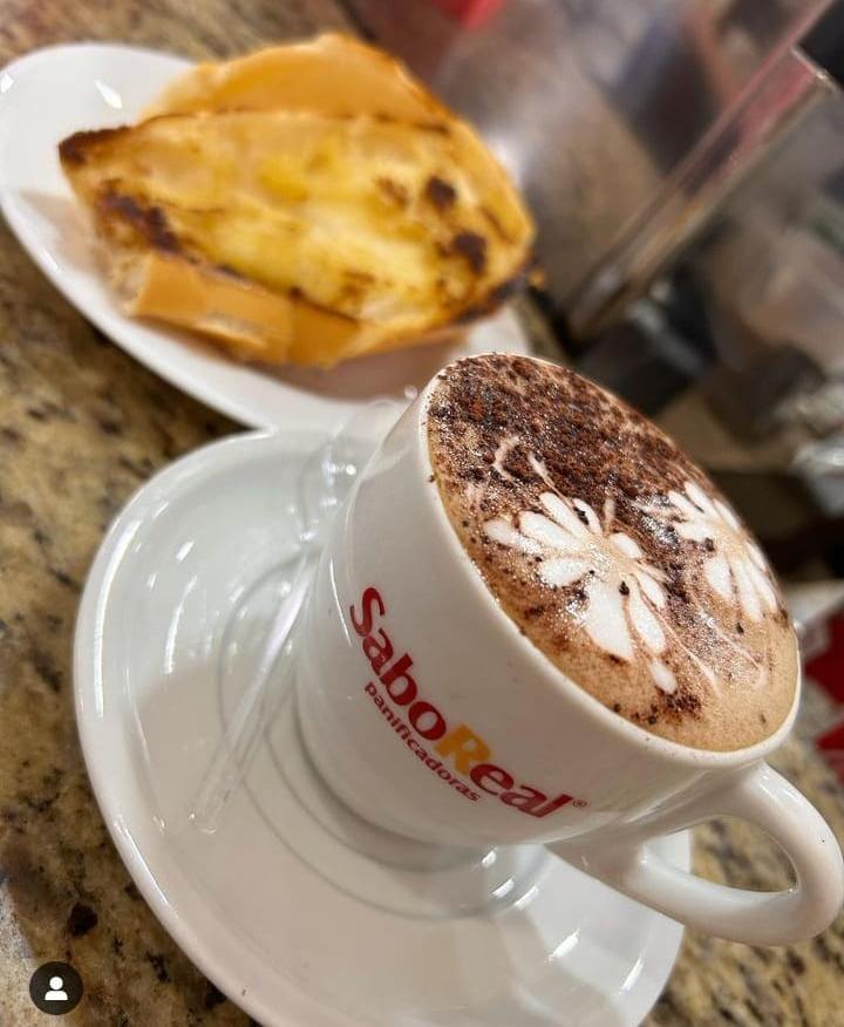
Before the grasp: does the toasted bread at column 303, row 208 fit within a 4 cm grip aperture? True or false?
false

